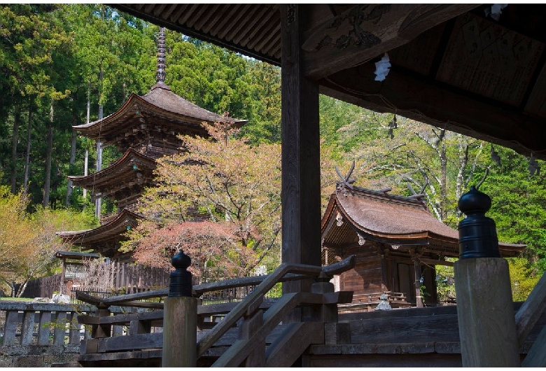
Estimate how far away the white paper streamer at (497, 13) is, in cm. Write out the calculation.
Edges: (485, 15), (508, 4)
Physical size ~ 18.2 cm
Size in the image = sqrt((508 - 485)**2 + (15 - 4)**2) = 25 px
Focal length ~ 560 px
Depth = focal length * physical size / size in the image = 560 * 18.2 / 25 = 407.7 cm
